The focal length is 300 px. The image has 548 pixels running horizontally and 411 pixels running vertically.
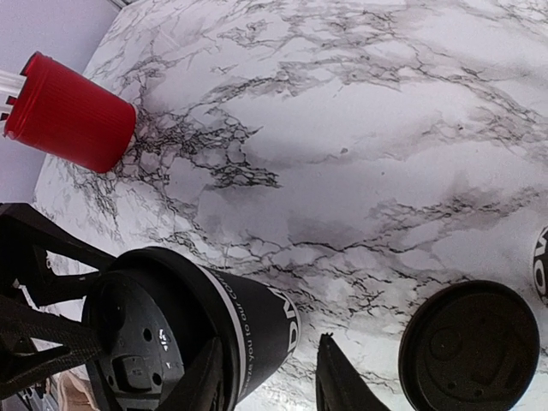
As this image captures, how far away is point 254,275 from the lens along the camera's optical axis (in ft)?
0.71

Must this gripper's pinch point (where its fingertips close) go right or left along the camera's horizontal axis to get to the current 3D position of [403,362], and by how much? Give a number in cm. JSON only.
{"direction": "right", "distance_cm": 7.5}

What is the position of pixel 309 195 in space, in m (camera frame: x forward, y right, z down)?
(0.213, 0.031, -0.005)

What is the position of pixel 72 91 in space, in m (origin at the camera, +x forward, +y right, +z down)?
(0.262, -0.215, -0.123)

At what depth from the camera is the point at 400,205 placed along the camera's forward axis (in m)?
0.18

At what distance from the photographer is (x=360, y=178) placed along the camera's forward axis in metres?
0.20

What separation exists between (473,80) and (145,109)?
355 millimetres

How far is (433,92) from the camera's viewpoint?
0.19 meters

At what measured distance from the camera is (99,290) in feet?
0.36

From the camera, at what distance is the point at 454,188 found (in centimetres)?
16.7

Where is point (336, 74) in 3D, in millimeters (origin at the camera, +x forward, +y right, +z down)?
(228, 58, -107)

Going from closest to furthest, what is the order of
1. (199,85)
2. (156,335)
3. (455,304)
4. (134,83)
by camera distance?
1. (156,335)
2. (455,304)
3. (199,85)
4. (134,83)

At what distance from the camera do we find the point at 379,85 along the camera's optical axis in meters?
0.21

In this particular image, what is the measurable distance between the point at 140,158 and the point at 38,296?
207mm

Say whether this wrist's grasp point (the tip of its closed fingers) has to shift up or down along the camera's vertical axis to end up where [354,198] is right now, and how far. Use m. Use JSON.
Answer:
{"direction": "up", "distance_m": 0.055}

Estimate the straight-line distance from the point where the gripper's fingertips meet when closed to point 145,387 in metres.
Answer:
0.05

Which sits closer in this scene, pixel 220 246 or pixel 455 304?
pixel 455 304

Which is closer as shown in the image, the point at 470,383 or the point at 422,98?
the point at 470,383

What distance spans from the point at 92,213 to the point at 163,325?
0.32 m

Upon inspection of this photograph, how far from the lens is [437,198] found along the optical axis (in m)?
0.17

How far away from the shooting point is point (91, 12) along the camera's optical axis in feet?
1.69

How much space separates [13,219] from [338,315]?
0.21 m

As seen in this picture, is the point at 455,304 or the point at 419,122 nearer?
the point at 455,304

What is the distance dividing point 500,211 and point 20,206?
0.30m

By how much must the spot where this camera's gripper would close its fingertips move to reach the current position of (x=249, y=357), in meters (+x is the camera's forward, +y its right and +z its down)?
(0.011, -0.008, 0.009)

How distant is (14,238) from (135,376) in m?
0.11

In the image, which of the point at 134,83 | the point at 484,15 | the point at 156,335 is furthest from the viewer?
the point at 134,83
